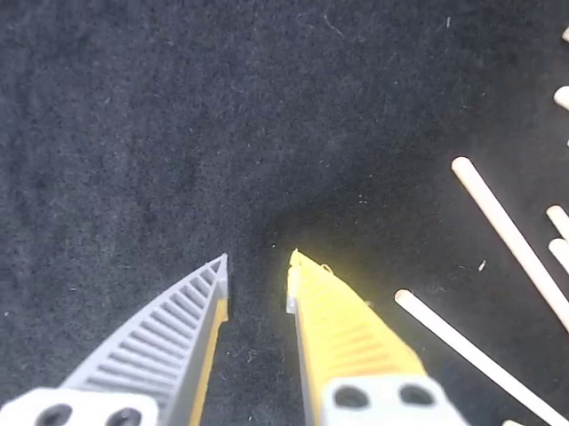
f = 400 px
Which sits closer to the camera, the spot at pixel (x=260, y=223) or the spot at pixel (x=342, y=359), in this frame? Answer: The spot at pixel (x=342, y=359) sits closer.
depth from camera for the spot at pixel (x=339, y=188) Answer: The depth is 13.2 centimetres.
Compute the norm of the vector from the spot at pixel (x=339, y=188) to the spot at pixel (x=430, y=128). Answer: About 3.4 centimetres apart.
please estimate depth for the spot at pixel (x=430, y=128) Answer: The camera is 12.8 centimetres from the spot at pixel (x=430, y=128).
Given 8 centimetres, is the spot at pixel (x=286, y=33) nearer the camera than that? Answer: nope
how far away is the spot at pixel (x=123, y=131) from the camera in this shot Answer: Its depth is about 12.6 centimetres.
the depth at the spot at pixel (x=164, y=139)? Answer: 12.7 centimetres.
